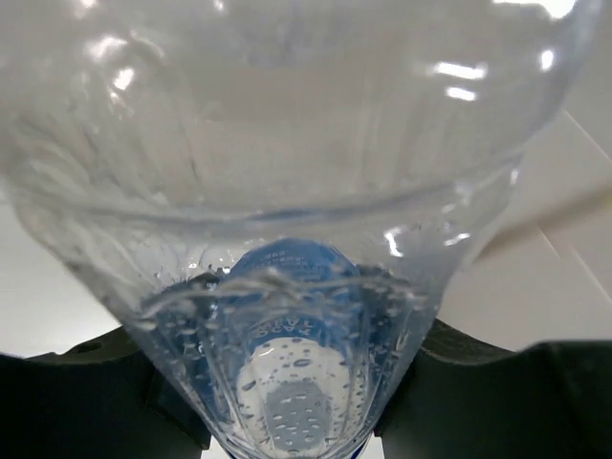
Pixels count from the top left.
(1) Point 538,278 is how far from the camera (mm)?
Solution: Roughly 901 millimetres from the viewpoint.
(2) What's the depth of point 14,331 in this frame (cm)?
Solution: Somewhere near 40.6 centimetres.
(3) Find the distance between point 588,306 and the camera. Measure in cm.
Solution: Around 81.2 centimetres.
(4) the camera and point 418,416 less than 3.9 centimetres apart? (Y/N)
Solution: N
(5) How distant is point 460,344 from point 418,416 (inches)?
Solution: Looks like 0.6 inches.
